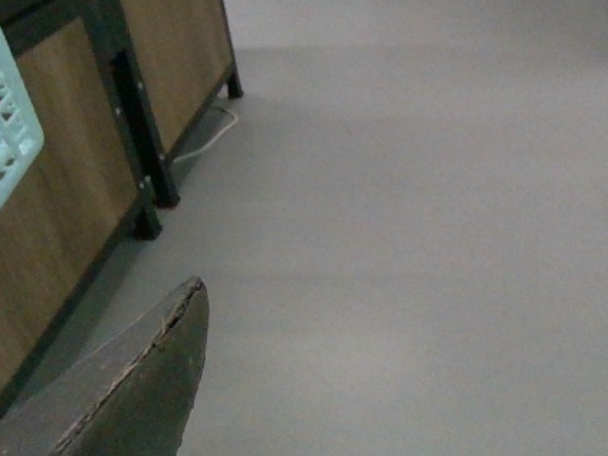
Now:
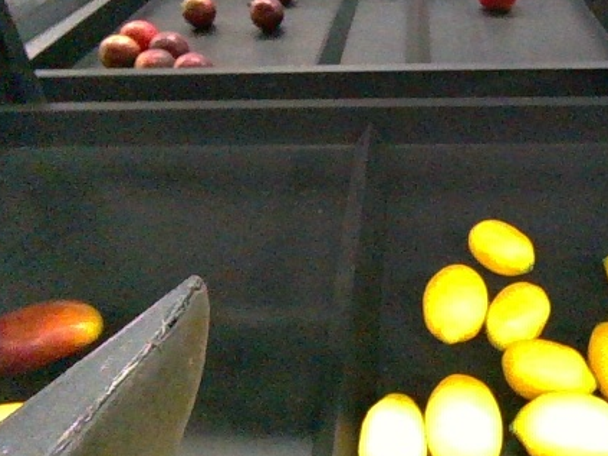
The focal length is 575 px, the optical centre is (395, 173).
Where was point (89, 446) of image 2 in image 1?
on the gripper
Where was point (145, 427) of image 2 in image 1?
on the gripper
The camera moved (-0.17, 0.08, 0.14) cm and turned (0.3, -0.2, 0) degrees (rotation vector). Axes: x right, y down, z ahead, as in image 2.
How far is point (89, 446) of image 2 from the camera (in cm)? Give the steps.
In image 1: it moves with the camera, so can't triangulate
Depth by eye: about 6.8 cm
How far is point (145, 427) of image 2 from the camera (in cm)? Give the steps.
In image 1: it moves with the camera, so can't triangulate
Depth by eye: about 7.8 cm
